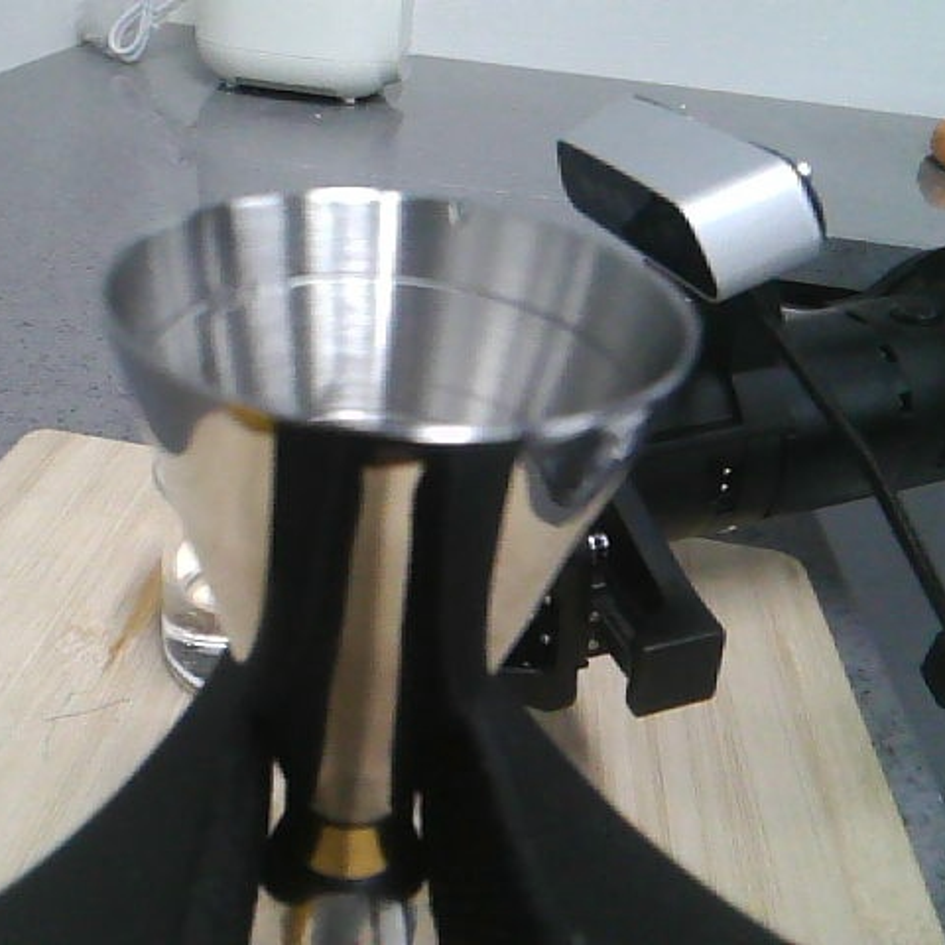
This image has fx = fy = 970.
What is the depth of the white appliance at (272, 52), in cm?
95.1
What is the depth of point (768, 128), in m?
1.06
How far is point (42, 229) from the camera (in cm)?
59.0
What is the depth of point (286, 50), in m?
0.92
